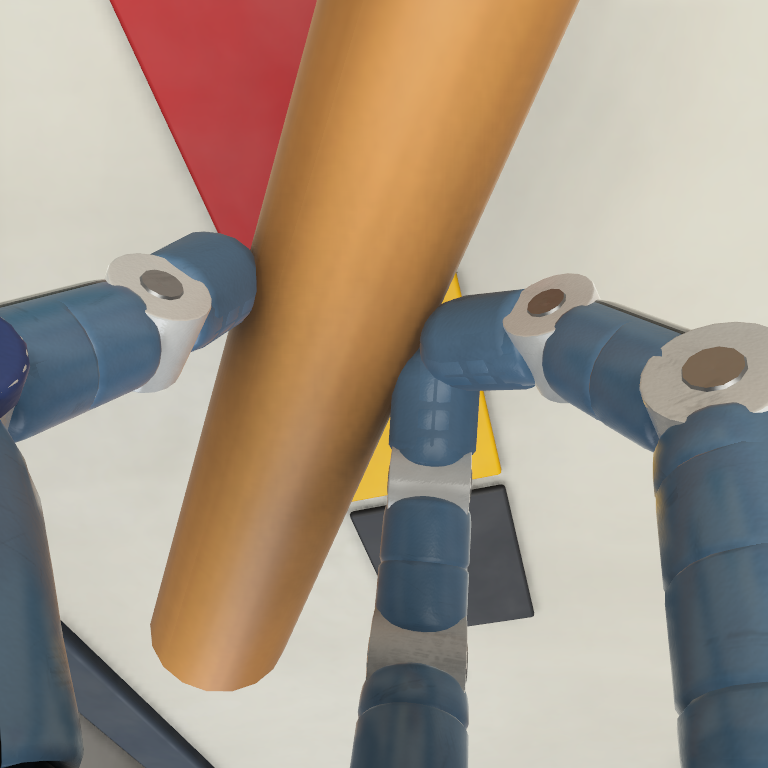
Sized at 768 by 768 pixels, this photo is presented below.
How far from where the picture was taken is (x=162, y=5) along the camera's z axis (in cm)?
20.6

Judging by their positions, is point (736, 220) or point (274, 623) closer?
point (274, 623)

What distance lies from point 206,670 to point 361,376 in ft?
0.327

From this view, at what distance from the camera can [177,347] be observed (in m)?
0.099

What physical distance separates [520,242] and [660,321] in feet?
0.591

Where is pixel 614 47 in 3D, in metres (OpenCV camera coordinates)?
(0.079, -0.116, 0.218)

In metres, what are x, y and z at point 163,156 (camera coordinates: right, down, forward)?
(-0.084, -0.087, 0.241)

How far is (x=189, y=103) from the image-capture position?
22.5cm

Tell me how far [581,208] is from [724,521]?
0.214 m

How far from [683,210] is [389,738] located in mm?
231

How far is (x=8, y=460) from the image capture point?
0.213 feet

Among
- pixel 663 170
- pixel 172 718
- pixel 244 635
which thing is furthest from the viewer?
pixel 172 718

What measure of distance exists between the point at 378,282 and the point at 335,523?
6.6 cm

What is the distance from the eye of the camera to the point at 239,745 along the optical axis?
1.816 feet

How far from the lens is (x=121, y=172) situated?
245mm

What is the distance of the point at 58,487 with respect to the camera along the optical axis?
1.161ft

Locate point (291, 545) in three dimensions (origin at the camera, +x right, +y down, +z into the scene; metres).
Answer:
(-0.021, 0.037, 0.144)

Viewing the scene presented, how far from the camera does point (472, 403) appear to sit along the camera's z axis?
0.415 feet

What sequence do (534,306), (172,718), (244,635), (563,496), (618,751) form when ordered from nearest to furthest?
(534,306), (244,635), (563,496), (172,718), (618,751)

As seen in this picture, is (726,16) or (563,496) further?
(563,496)

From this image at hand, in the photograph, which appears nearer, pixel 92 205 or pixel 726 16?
pixel 726 16

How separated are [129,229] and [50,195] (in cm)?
3.1

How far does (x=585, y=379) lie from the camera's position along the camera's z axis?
9.3 centimetres
